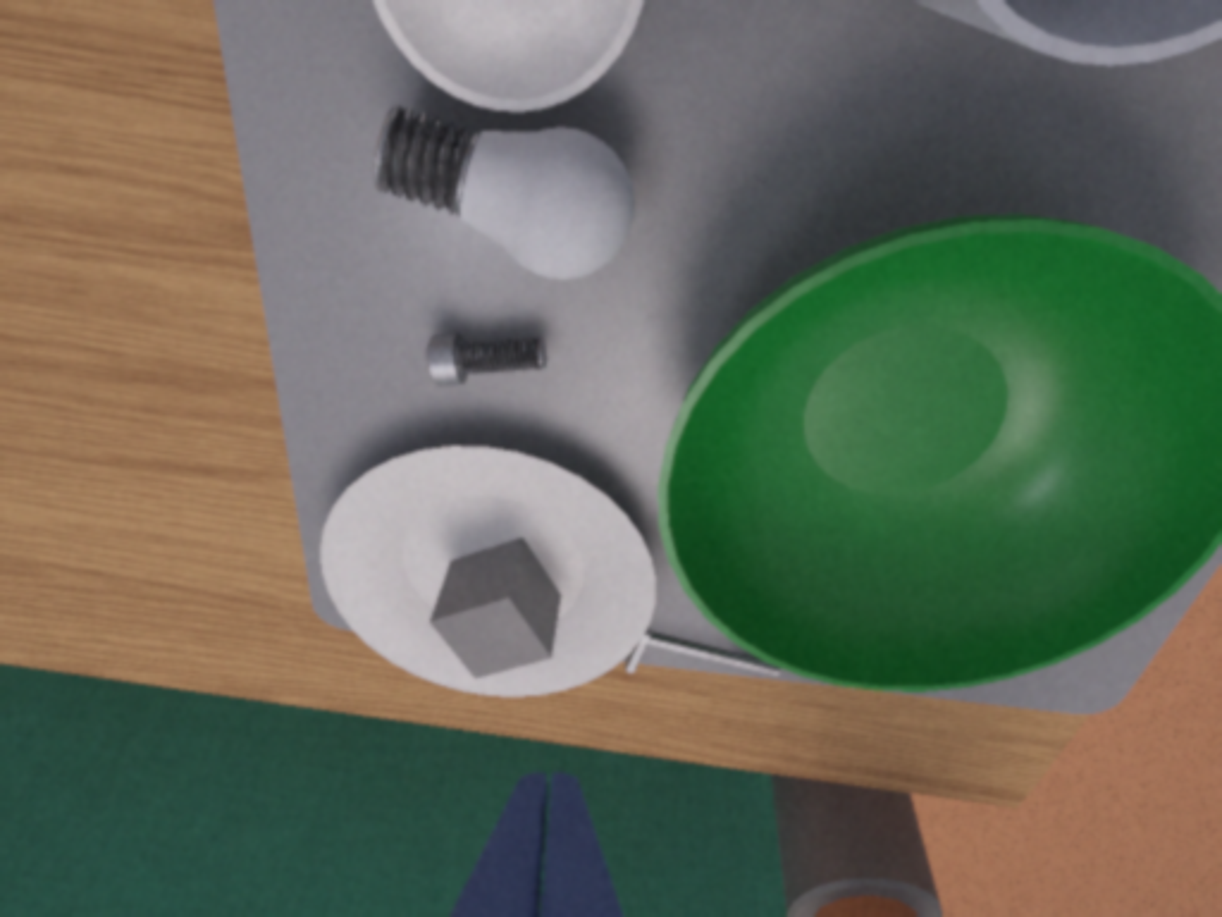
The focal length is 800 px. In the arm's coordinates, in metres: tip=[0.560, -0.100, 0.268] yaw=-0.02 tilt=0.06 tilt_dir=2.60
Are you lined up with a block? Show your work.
Block: pixel (497, 610)
Going straight down, the gripper lands at: (614, 321)
Error right in the image: about -0.042 m
Error up in the image: about -0.106 m
Image right, in the arm's axes = (cos(yaw), sin(yaw)) = (cos(-0.02), sin(-0.02)) = (1.000, -0.020)
Image up, in the arm's axes = (-sin(yaw), cos(yaw)) = (0.020, 1.000)
Move = error right * image right + error up * image up = -0.042 * (1.000, -0.020) + (-0.106) * (0.020, 1.000) = (-0.044, -0.105) m
New position = tip + move = (0.560, -0.100) + (-0.044, -0.105) = (0.516, -0.205) m
Length of the move = sqrt((-0.044)^2 + (-0.105)^2) = 0.114 m
Lined up (within 0.02 m)? 0.114 >= 0.02, so no
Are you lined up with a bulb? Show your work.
Bulb: pixel (514, 187)
Going straight down, the gripper lands at: (614, 321)
Error right in the image: about -0.026 m
Error up in the image: about 0.057 m
Image right, in the arm's axes = (cos(yaw), sin(yaw)) = (cos(-0.02), sin(-0.02)) = (1.000, -0.020)
Image up, in the arm's axes = (-sin(yaw), cos(yaw)) = (0.020, 1.000)
Move = error right * image right + error up * image up = -0.026 * (1.000, -0.020) + 0.057 * (0.020, 1.000) = (-0.025, 0.058) m
New position = tip + move = (0.560, -0.100) + (-0.025, 0.058) = (0.535, -0.042) m
Length of the move = sqrt((-0.025)^2 + 0.058^2) = 0.063 m
Lined up (within 0.02 m)? 0.063 >= 0.02, so no
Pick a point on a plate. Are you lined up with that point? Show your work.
Plate: pixel (468, 514)
Going straight down, the gripper lands at: (614, 321)
Error right in the image: about -0.059 m
Error up in the image: about -0.088 m
Image right, in the arm's axes = (cos(yaw), sin(yaw)) = (cos(-0.02), sin(-0.02)) = (1.000, -0.020)
Image up, in the arm's axes = (-sin(yaw), cos(yaw)) = (0.020, 1.000)
Move = error right * image right + error up * image up = -0.059 * (1.000, -0.020) + (-0.088) * (0.020, 1.000) = (-0.061, -0.087) m
New position = tip + move = (0.560, -0.100) + (-0.061, -0.087) = (0.499, -0.187) m
Length of the move = sqrt((-0.061)^2 + (-0.087)^2) = 0.106 m
Lined up (within 0.02 m)? 0.106 >= 0.02, so no
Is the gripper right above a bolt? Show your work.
Bolt: pixel (480, 357)
Going straight down, the gripper lands at: (614, 321)
Error right in the image: about -0.046 m
Error up in the image: about -0.009 m
Image right, in the arm's axes = (cos(yaw), sin(yaw)) = (cos(-0.02), sin(-0.02)) = (1.000, -0.020)
Image up, in the arm's axes = (-sin(yaw), cos(yaw)) = (0.020, 1.000)
Move = error right * image right + error up * image up = -0.046 * (1.000, -0.020) + (-0.009) * (0.020, 1.000) = (-0.046, -0.008) m
New position = tip + move = (0.560, -0.100) + (-0.046, -0.008) = (0.514, -0.108) m
Length of the move = sqrt((-0.046)^2 + (-0.008)^2) = 0.047 m
Lined up (within 0.02 m)? 0.047 >= 0.02, so no
